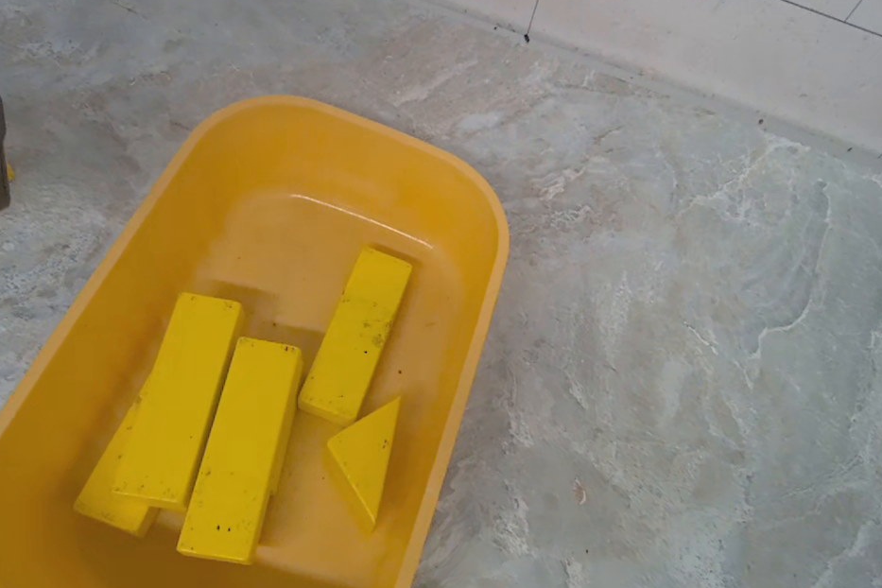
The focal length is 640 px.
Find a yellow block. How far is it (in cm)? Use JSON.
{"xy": [363, 316], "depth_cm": 33.7}
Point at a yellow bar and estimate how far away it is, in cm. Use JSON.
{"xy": [250, 434], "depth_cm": 28.4}
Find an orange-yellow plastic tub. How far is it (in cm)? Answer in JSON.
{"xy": [287, 182], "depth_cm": 37.3}
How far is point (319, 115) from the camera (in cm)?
33.6
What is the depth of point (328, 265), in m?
0.36
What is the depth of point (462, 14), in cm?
51.6
